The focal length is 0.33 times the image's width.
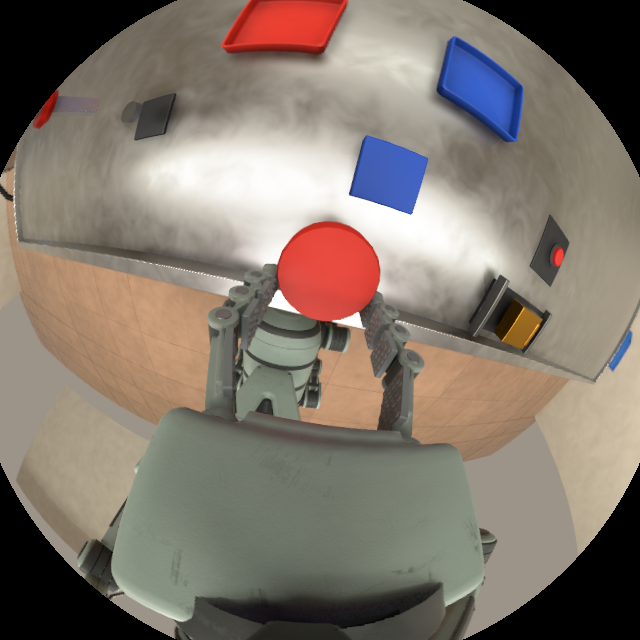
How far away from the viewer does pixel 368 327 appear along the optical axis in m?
0.141

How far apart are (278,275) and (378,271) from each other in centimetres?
6.5

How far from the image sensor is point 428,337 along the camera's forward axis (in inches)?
9.94

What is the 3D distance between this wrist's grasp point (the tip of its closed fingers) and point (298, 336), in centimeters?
45.8

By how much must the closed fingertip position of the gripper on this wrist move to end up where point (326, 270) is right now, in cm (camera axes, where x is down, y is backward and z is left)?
(-1.7, 1.7, -0.3)

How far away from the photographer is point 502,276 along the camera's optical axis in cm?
21.0

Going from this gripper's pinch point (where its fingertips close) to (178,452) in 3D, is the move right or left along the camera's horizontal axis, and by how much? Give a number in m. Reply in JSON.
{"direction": "left", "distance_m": 0.028}

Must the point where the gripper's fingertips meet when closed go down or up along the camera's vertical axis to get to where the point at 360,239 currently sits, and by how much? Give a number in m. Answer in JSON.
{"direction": "up", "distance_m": 0.034}

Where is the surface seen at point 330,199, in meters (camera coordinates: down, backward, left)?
(-0.125, -0.194, -0.011)

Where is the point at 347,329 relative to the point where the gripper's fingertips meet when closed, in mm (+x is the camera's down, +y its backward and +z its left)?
(47, -569, -93)

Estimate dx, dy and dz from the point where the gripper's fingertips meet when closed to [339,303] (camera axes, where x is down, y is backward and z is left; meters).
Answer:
(0.003, 0.004, -0.013)

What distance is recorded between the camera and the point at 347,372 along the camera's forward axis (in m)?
1.608

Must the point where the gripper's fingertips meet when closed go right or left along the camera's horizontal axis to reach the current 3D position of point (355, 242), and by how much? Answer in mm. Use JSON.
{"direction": "right", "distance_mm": 21}

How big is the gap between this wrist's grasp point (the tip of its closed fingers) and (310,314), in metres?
0.013

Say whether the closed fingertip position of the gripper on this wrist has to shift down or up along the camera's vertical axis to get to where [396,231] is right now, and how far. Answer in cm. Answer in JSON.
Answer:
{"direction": "up", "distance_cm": 8.3}

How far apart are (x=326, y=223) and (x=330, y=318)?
0.066 metres

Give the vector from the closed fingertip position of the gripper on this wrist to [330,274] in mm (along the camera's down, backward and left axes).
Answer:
(-14, 16, -6)

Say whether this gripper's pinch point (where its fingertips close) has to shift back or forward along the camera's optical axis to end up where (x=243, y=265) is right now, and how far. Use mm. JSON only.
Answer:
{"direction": "forward", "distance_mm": 89}

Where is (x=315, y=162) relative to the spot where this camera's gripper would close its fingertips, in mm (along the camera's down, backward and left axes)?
(-144, -23, 5)

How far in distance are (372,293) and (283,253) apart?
64 mm
